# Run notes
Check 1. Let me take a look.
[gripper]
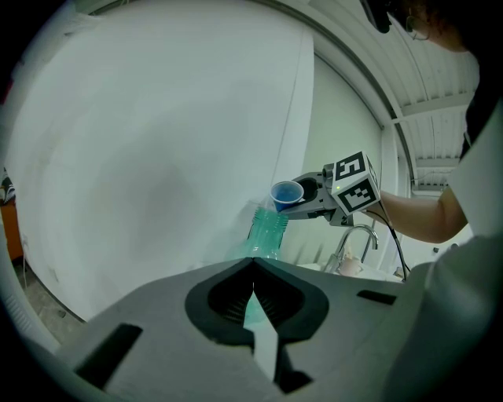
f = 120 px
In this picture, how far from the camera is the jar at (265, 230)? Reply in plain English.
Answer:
The range from the camera to the jar at (265, 230) is 19.0cm.
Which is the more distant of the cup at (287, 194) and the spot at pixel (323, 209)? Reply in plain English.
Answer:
Between the cup at (287, 194) and the spot at pixel (323, 209), the more distant from the lens is the cup at (287, 194).
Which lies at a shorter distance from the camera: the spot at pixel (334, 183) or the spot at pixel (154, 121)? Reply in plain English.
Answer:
From the camera's viewpoint, the closer of the spot at pixel (334, 183) and the spot at pixel (154, 121) is the spot at pixel (334, 183).
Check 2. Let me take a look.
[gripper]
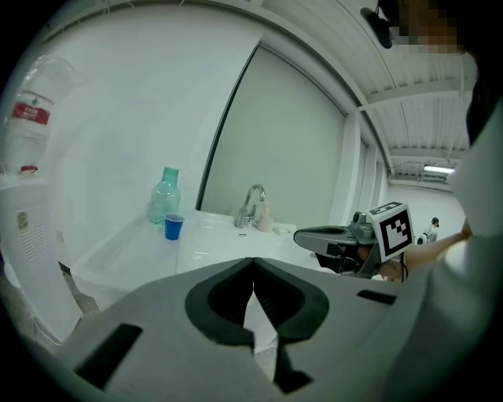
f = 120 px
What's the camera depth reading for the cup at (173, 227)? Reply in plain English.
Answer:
Looking through the camera, the cup at (173, 227) is about 35.1cm away.
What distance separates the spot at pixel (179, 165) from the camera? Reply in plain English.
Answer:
From the viewpoint of this photo, the spot at pixel (179, 165) is 54.5cm away.
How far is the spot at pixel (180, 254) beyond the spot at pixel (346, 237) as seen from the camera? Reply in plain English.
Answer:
The distance from the camera to the spot at pixel (180, 254) minus the distance to the spot at pixel (346, 237) comes out to 15.7cm.
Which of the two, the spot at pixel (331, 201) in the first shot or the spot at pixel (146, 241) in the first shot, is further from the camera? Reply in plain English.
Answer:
Of the spot at pixel (331, 201) in the first shot and the spot at pixel (146, 241) in the first shot, the one farther from the camera is the spot at pixel (146, 241) in the first shot.
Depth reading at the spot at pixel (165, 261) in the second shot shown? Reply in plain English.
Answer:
Relative to the camera, the spot at pixel (165, 261) in the second shot shown sits at a depth of 24.6cm.
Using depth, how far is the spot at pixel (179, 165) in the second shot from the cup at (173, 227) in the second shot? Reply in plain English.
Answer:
A string stretched from the spot at pixel (179, 165) in the second shot to the cup at (173, 227) in the second shot would measure 34.9cm.
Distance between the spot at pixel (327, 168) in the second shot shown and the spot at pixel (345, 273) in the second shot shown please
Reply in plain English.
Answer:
In the real scene, the spot at pixel (327, 168) in the second shot shown and the spot at pixel (345, 273) in the second shot shown are separated by 141.3cm, point to point.
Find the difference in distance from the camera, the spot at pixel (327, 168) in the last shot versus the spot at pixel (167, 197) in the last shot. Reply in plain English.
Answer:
Seen from the camera, the spot at pixel (327, 168) in the last shot lies further off than the spot at pixel (167, 197) in the last shot by about 81.6cm.
